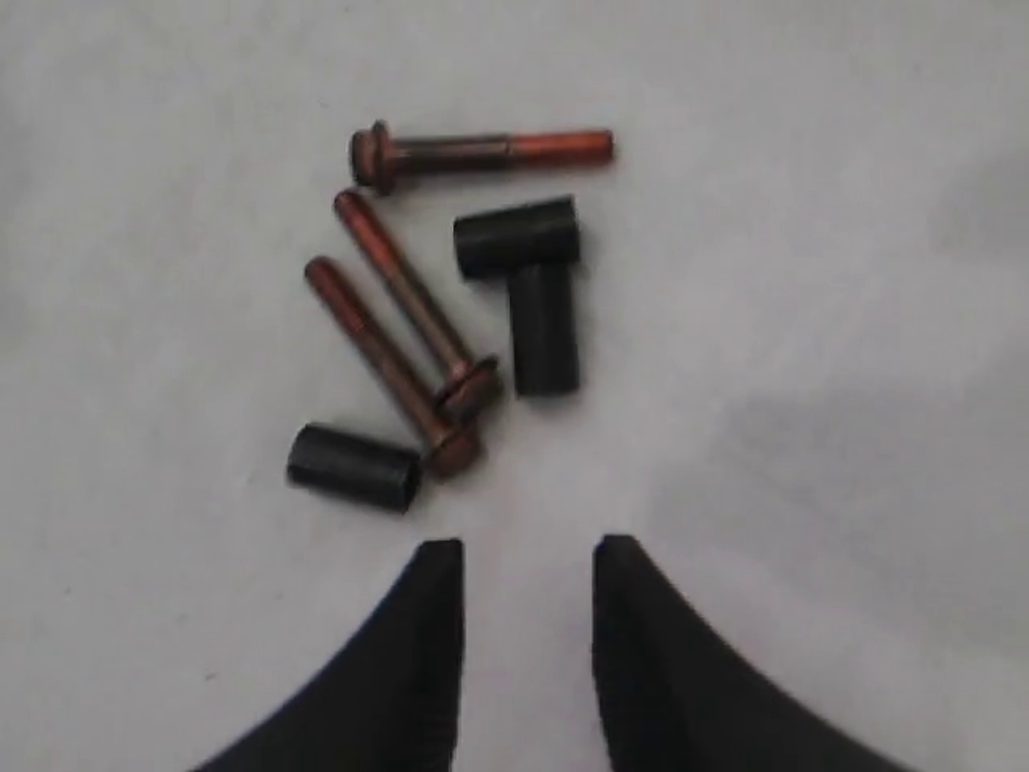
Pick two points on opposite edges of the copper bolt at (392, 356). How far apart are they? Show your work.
Physical span ~ 7.3 cm
Edges: (330, 260), (464, 469)
Span in pixels = sqrt((464 - 330)**2 + (469 - 260)**2) = 248 px
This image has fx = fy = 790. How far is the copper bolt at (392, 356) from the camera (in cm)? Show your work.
Distance = focal length * physical span / span in pixels = 790 * 7.3 / 248 = 23.3 cm
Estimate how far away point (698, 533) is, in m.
0.220
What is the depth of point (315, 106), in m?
0.237
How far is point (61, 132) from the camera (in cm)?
24.4
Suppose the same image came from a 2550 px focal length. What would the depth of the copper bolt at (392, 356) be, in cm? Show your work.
Distance = focal length * physical span / span in pixels = 2550 * 7.3 / 248 = 75.1 cm
